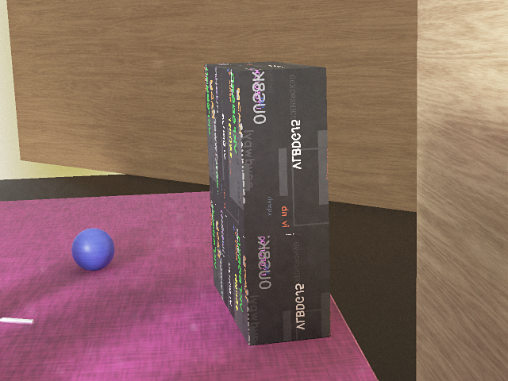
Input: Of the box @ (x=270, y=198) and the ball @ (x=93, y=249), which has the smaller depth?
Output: box
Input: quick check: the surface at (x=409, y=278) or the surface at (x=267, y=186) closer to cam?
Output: surface at (x=267, y=186)
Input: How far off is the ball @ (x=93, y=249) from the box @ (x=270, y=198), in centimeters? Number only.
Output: 25.6
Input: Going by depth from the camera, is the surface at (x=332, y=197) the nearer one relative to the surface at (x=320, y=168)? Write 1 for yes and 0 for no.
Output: 0
